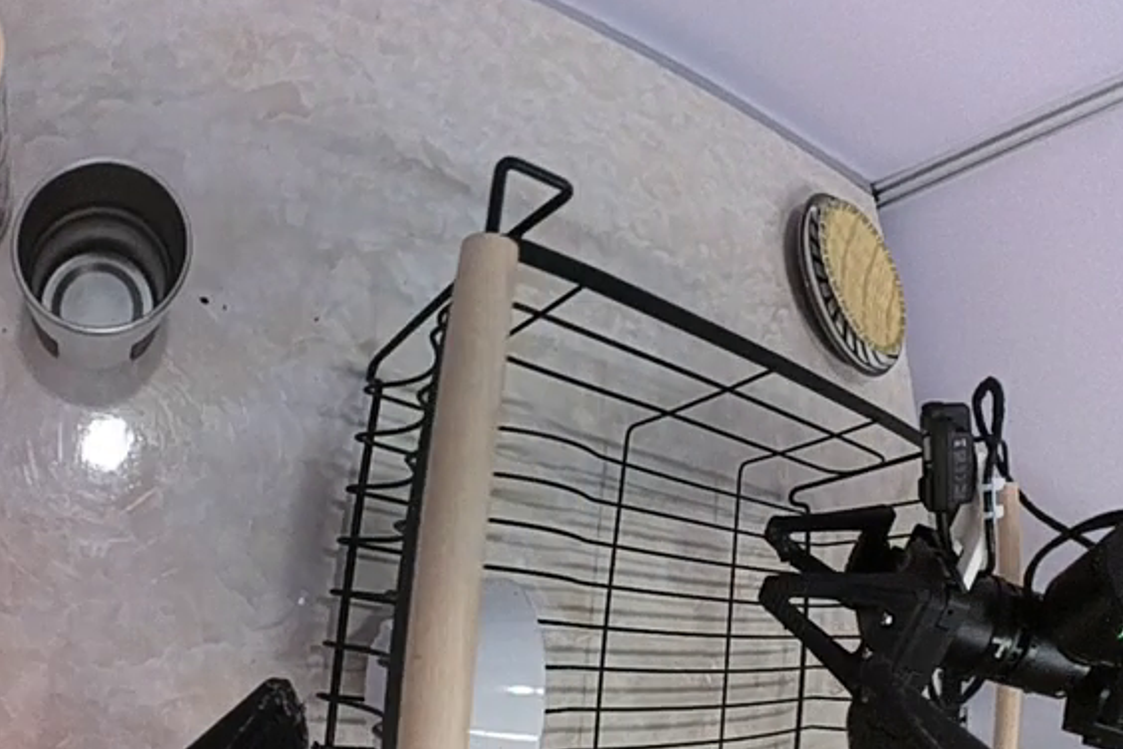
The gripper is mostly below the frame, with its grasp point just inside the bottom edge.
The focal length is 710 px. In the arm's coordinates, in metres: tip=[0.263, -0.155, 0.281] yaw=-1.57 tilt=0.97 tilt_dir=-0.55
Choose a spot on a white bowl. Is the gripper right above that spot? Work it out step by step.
White bowl: at (506, 726)
Spot straight below the gripper: (230, 622)
Offset right in the picture ≈ 0.087 m
Offset up in the picture ≈ -0.034 m
Picture right, in the arm's axes = (cos(yaw), sin(yaw)) = (cos(-1.57), sin(-1.57)) = (0.001, -1.000)
Picture up, in the arm's axes = (-sin(yaw), cos(yaw)) = (1.000, 0.001)
Move = offset right · picture right + offset up · picture up = 0.087 · (0.001, -1.000) + (-0.034) · (1.000, 0.001) = (-0.034, -0.087) m
Goal = tip + move = (0.263, -0.155) + (-0.034, -0.087) = (0.229, -0.242) m
Distance to move = √((-0.034)² + (-0.087)²) = 0.093 m
Lined up (within 0.02 m)? 0.093 ≥ 0.02, so no
